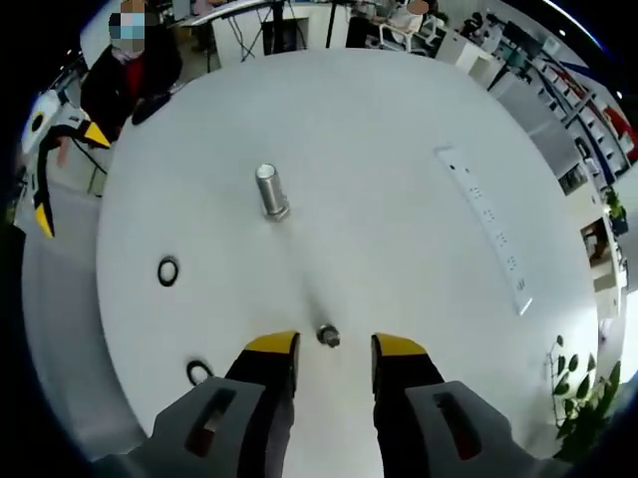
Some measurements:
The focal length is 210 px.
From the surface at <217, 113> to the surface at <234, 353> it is 35.8 cm.
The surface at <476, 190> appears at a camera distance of 26.7 cm.
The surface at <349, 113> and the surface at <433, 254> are 24.8 cm apart.
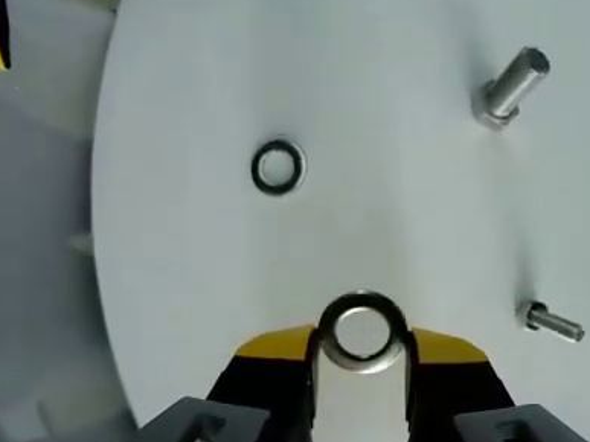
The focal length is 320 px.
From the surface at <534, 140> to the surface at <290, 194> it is 16.4 cm.
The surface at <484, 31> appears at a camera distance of 17.5 cm.
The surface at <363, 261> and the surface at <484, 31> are 18.6 cm apart.
